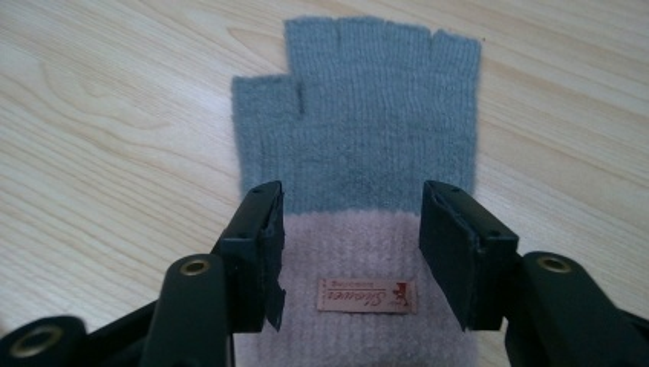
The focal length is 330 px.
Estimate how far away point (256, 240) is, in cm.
6.8
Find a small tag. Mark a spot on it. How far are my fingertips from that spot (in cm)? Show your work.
Where the fingertips would meet: pixel (350, 202), depth: about 11.2 cm
Small tag: pixel (386, 295), depth: about 10.7 cm
Ahead = object depth - fingertip depth = 10.7 - 11.2 = -0.5 cm
Right of the fingertips: about 1.1 cm
Down from the fingertips: about 3.0 cm
Straight-line distance = sqrt(ahead^2 + right^2 + down^2) = sqrt((-0.5)^2 + 1.1^2 + 3.0^2) = 3.2 cm
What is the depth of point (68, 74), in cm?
16.6
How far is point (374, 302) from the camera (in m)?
0.105
